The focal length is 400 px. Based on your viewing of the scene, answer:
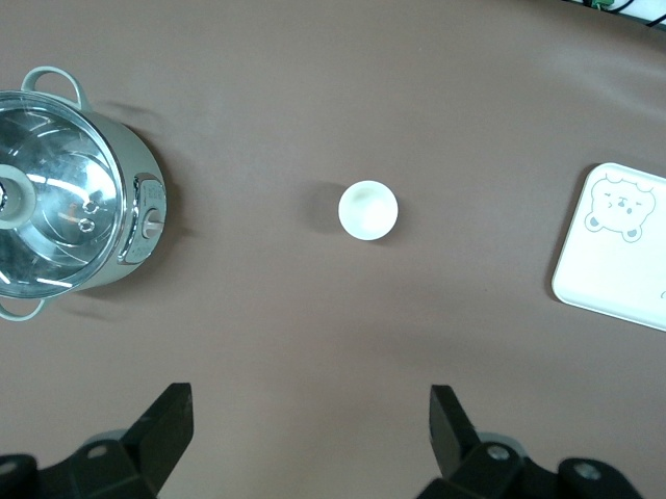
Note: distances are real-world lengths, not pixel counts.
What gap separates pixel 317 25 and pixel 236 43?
0.120 meters

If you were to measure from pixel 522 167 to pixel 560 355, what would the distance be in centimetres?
30.1

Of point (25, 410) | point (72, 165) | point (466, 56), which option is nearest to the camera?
point (72, 165)

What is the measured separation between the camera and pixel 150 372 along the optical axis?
626mm

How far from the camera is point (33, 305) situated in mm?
608

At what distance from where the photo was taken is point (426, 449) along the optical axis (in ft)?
2.118

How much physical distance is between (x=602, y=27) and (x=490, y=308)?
0.444 metres

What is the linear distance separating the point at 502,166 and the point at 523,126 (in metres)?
0.068

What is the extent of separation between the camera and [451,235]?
2.011 ft

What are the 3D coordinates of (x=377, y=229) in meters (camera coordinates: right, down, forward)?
(0.055, -0.033, 0.539)

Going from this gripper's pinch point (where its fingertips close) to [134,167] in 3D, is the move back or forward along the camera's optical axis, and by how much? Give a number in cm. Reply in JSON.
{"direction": "forward", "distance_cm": 33.8}

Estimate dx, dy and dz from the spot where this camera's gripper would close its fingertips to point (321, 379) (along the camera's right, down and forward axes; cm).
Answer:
(-1.4, 13.5, 46.7)

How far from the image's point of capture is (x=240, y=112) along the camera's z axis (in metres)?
0.590

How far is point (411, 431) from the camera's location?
0.642 meters

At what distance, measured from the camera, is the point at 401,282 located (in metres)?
0.619

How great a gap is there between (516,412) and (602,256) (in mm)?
279

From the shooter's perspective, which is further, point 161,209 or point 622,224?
point 622,224

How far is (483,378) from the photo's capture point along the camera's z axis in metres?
0.636

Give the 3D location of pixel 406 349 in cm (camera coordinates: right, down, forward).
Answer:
(10.9, 15.0, 62.9)

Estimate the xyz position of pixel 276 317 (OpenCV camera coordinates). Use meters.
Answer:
(-0.092, 0.098, 0.621)

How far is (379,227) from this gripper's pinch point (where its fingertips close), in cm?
39.4

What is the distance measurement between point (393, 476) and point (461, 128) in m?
0.558

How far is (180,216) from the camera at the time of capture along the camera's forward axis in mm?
604

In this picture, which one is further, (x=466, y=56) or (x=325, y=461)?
(x=325, y=461)

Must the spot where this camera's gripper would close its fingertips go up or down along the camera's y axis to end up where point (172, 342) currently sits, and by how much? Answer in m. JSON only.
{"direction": "down", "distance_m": 0.075}

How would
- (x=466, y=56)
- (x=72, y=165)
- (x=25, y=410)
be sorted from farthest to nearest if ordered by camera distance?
(x=25, y=410), (x=466, y=56), (x=72, y=165)

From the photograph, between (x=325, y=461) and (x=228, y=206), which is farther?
(x=325, y=461)
